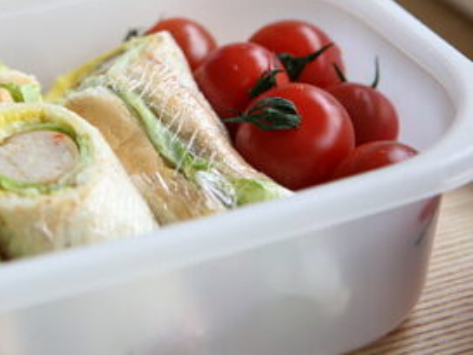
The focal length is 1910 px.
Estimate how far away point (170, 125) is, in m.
0.493
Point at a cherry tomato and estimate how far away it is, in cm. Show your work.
Location: (298, 141)
Endpoints: (245, 156), (350, 122)
Span in pixels = sqrt((350 - 245)^2 + (156 - 122)^2) = 110 px
True span ≈ 2.9 cm
Depth = focal length * true span / span in pixels = 1910 * 2.9 / 110 = 50.4 cm
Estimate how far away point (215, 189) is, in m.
0.472
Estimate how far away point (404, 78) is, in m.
0.510
